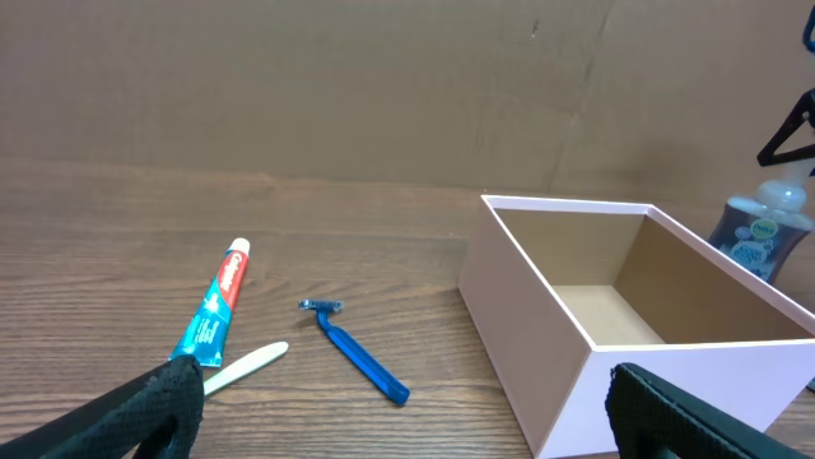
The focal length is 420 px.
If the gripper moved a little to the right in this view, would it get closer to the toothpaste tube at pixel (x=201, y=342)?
No.

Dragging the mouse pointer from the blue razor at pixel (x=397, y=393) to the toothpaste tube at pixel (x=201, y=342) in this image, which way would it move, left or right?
Left.

